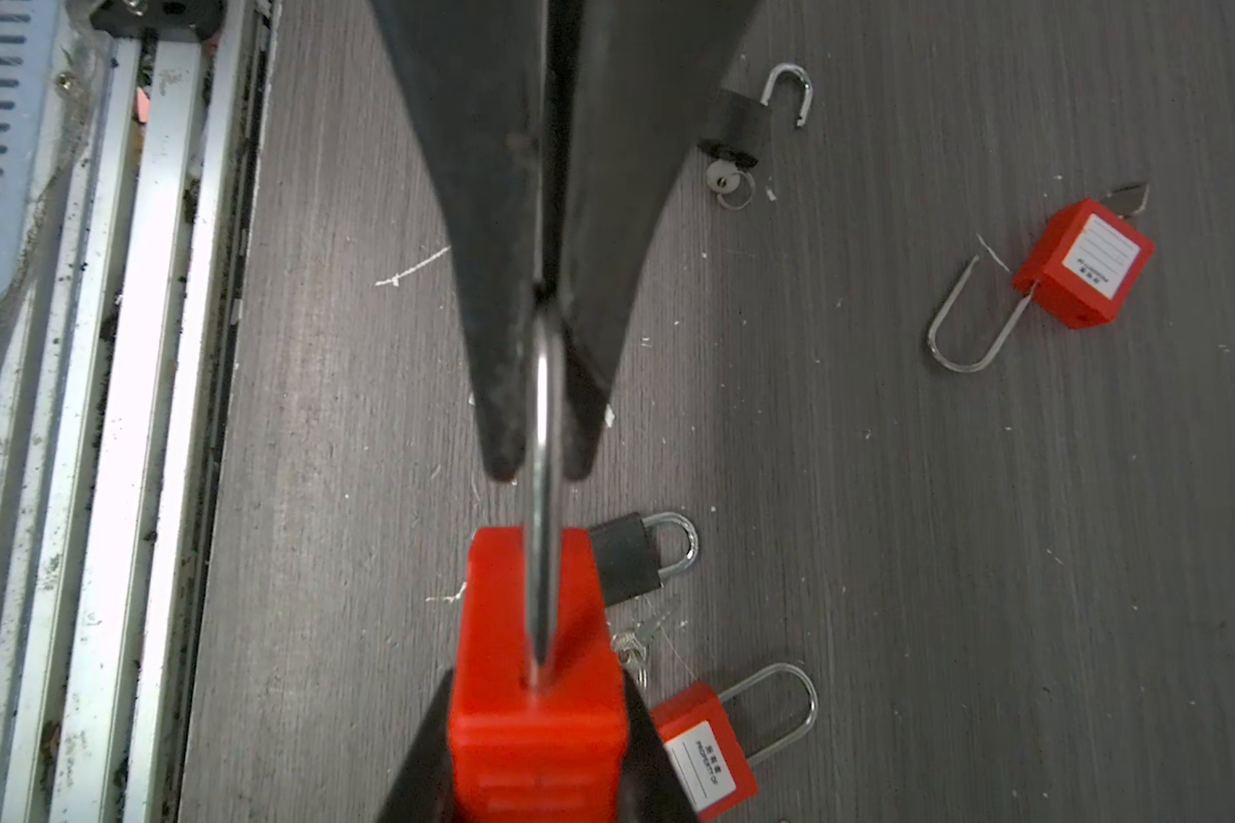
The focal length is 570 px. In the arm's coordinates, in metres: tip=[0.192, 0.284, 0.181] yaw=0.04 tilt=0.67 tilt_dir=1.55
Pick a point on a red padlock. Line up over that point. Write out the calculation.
Red padlock: pixel (532, 756)
Going straight down, the gripper lands at: (528, 694)
Gap right in the image: about -0.002 m
Gap up in the image: about 0.002 m
Image right, in the arm's axes = (cos(yaw), sin(yaw)) = (cos(0.04), sin(0.04)) = (0.999, 0.040)
Image up, in the arm's axes = (-sin(yaw), cos(yaw)) = (-0.040, 0.999)
Move = gap right * image right + gap up * image up = -0.002 * (0.999, 0.040) + 0.002 * (-0.040, 0.999) = (-0.002, 0.002) m
Goal = tip + move = (0.192, 0.284) + (-0.002, 0.002) = (0.190, 0.286) m
Length of the move = sqrt((-0.002)^2 + 0.002^2) = 0.003 m
Lined up before moving (within 0.02 m)? 0.003 < 0.02, so yes
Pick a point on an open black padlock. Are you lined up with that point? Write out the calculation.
Open black padlock: pixel (736, 116)
Going straight down, the gripper lands at: (528, 694)
Gap right in the image: about 0.111 m
Gap up in the image: about 0.202 m
Image right, in the arm's axes = (cos(yaw), sin(yaw)) = (cos(0.04), sin(0.04)) = (0.999, 0.040)
Image up, in the arm's axes = (-sin(yaw), cos(yaw)) = (-0.040, 0.999)
Move = gap right * image right + gap up * image up = 0.111 * (0.999, 0.040) + 0.202 * (-0.040, 0.999) = (0.103, 0.206) m
Goal = tip + move = (0.192, 0.284) + (0.103, 0.206) = (0.295, 0.490) m
Length of the move = sqrt(0.103^2 + 0.206^2) = 0.230 m
Lined up (within 0.02 m)? 0.230 >= 0.02, so no
